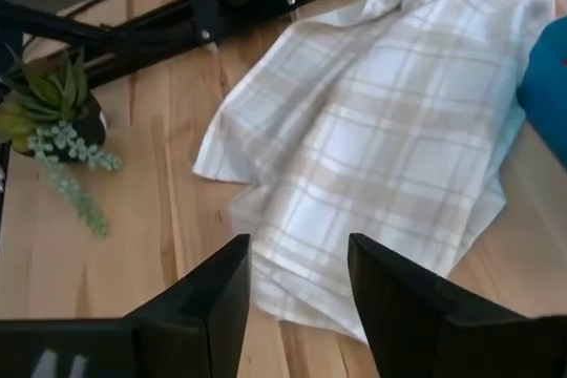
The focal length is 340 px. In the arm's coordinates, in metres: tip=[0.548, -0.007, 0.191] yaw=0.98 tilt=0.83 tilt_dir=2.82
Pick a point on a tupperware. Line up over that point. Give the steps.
Tupperware: pixel (565, 85)
Where the gripper would land: (352, 306)
Gap right in the image ≈ 0.163 m
Gap up in the image ≈ 0.136 m
Image right, in the arm's axes = (cos(yaw), sin(yaw)) = (cos(0.98), sin(0.98)) = (0.557, 0.830)
Image up, in the arm's axes = (-sin(yaw), cos(yaw)) = (-0.830, 0.557)
Move = gap right * image right + gap up * image up = 0.163 * (0.557, 0.830) + 0.136 * (-0.830, 0.557) = (-0.022, 0.211) m
Target = tip + move = (0.548, -0.007) + (-0.022, 0.211) = (0.526, 0.204) m
Distance to move = sqrt((-0.022)^2 + 0.211^2) = 0.212 m
Lined up before moving (within 0.02 m)? 0.212 >= 0.02, so no
